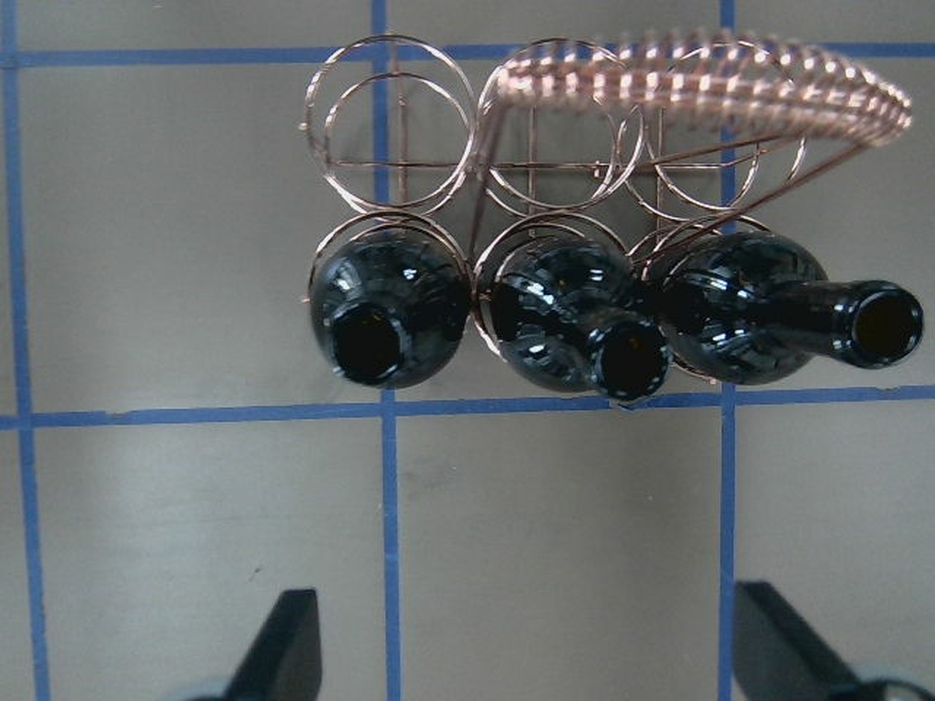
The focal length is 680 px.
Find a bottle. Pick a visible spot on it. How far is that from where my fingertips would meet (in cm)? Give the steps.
Where the fingertips would meet: at (521, 600), depth ≈ 16.0 cm
Bottle: at (751, 305), depth ≈ 29.3 cm
Forward = object depth - fingertip depth = 29.3 - 16.0 = 13.3 cm
Right of the fingertips ≈ 10.9 cm
Down from the fingertips ≈ -7.7 cm
Distance = √(forward² + right² + down²) = √(13.3² + 10.9² + (-7.7)²) = 18.8 cm
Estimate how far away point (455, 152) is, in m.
0.456
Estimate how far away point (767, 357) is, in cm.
30.0
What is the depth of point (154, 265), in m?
0.453
